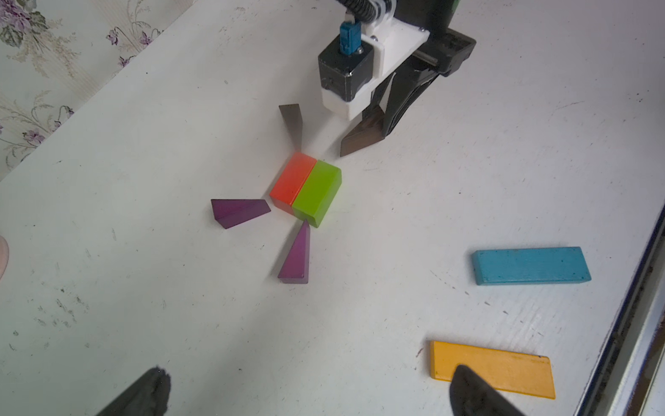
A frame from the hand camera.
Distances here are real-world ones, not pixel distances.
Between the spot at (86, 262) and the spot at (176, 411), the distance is 8 inches.
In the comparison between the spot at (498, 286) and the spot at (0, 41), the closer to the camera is the spot at (498, 286).
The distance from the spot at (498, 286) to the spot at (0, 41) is 26 inches.
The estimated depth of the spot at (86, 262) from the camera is 13 inches.
